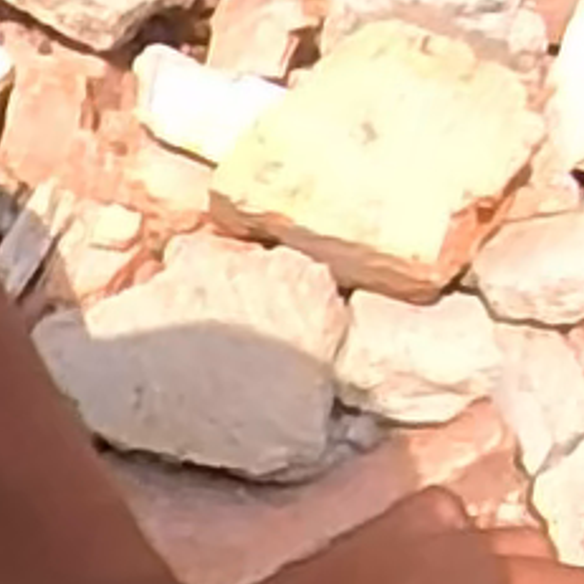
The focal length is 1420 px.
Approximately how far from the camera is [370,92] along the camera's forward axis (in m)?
0.469

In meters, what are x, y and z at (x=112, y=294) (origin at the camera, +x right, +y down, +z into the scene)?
(-0.061, 0.001, 0.486)

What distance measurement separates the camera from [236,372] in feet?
1.513

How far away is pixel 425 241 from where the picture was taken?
44.9cm

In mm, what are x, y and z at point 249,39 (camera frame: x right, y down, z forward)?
(-16, -92, 513)

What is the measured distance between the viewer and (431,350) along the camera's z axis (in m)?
0.469

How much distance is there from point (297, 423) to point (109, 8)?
157 mm

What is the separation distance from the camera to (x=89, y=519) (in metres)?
0.334

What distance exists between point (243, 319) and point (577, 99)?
0.479ft

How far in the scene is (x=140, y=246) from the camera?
0.491 meters

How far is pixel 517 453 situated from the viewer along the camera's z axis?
48.2 centimetres

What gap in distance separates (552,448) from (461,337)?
0.158 ft

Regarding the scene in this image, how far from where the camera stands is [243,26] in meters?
0.518

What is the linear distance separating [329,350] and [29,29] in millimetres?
166

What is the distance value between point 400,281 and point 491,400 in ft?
0.178

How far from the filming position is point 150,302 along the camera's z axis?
473 millimetres

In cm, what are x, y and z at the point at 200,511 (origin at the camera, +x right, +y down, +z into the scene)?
(-3.0, 7.2, 46.5)

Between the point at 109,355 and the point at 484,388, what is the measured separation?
12.3 cm
